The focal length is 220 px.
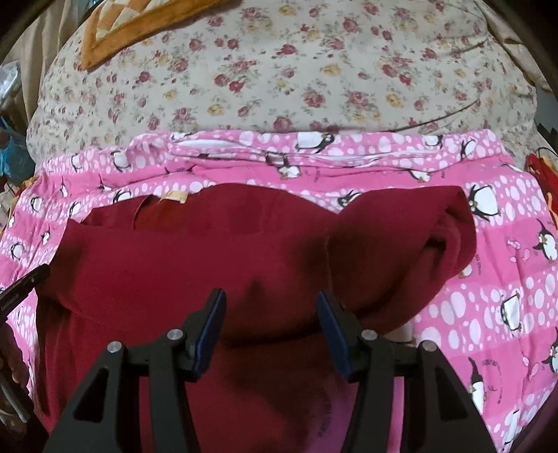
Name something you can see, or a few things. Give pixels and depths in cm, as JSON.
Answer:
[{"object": "tan label", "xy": [175, 196], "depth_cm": 26.4}, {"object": "floral bedspread", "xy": [295, 69], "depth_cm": 23.3}]

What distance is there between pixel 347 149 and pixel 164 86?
31.3 centimetres

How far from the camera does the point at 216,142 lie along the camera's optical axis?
0.835 feet

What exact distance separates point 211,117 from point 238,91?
56 mm

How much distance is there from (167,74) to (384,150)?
366 millimetres

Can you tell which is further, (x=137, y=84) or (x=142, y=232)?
(x=137, y=84)

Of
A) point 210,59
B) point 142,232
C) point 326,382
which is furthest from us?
point 210,59

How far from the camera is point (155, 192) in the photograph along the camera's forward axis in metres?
0.295

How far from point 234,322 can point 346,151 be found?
0.226 metres

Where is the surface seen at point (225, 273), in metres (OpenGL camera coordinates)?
(-0.035, -0.028, -0.165)

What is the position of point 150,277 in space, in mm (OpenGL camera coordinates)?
(-107, -35, -169)

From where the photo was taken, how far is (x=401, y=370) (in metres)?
0.061

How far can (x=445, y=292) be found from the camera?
0.441 ft

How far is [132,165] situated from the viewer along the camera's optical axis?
0.288m

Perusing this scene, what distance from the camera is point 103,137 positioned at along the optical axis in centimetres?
30.5

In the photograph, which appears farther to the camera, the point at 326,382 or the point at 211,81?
the point at 211,81

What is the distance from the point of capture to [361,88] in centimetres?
22.2

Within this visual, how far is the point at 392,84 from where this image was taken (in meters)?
0.210
